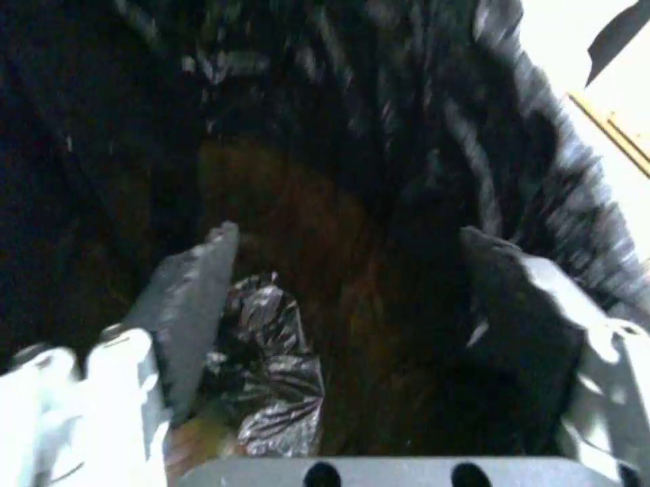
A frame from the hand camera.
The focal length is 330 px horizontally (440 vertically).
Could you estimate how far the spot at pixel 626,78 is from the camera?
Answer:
Around 109.0 centimetres.
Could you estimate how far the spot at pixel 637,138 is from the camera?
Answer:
Around 82.4 centimetres.
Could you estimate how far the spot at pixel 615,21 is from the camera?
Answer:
Around 104.3 centimetres.
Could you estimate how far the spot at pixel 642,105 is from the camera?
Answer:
Around 104.9 centimetres.
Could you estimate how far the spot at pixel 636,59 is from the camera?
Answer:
Around 107.7 centimetres.
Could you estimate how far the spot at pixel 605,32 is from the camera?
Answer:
Around 105.8 centimetres.
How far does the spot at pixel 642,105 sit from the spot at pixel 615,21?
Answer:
Around 22.1 centimetres.
